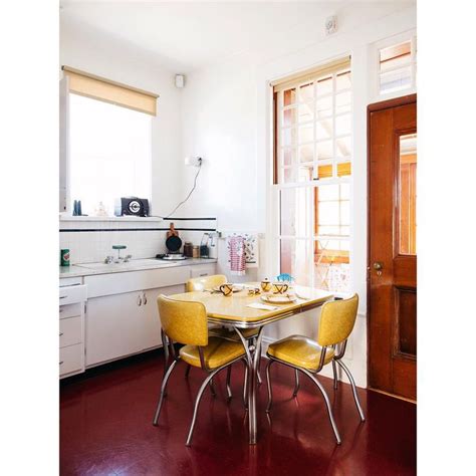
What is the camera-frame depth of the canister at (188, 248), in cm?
429.3
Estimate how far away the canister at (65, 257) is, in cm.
335.7
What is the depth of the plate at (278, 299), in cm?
245.7
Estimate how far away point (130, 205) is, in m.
3.96
